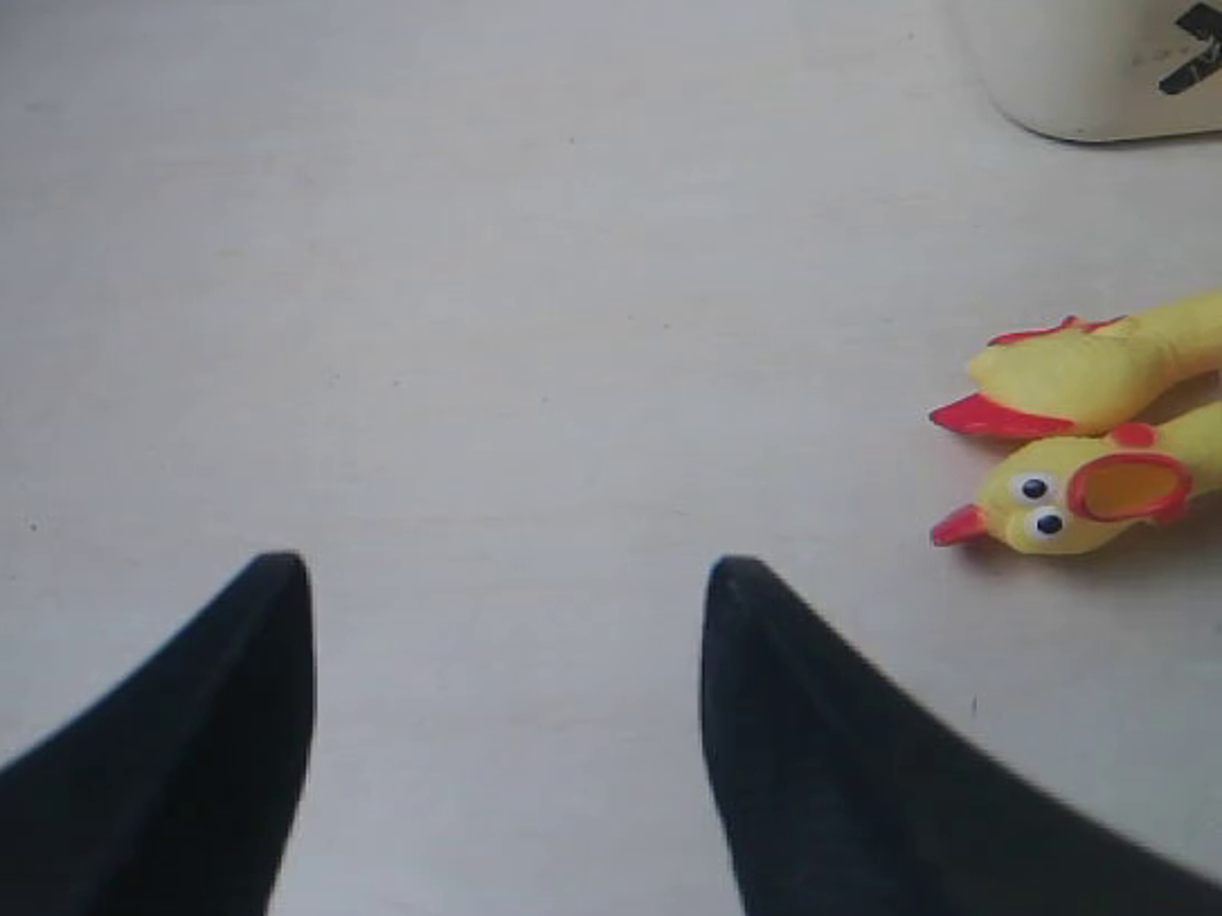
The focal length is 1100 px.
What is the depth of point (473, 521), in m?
0.421
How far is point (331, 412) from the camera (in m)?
0.464
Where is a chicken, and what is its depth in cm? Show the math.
Pixel: (1065, 494)
Opposite edges: (1070, 438), (1093, 548)
Size in pixels = √((1093 - 1070)² + (548 - 438)²) = 112 px
True size ≈ 3.4 cm
Depth = focal length × true size / size in pixels = 1100 × 3.4 / 112 = 33.4 cm
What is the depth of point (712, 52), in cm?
56.0
